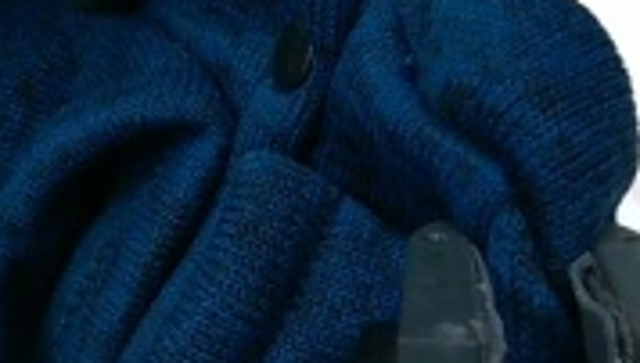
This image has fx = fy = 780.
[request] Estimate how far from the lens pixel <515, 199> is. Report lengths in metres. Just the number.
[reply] 0.090
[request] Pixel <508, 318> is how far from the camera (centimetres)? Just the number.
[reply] 8.7
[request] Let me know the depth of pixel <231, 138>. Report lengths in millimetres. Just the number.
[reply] 128
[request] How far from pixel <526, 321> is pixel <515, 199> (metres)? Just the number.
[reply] 0.014
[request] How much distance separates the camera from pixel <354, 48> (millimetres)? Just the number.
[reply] 107
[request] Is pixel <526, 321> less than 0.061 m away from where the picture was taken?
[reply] No.
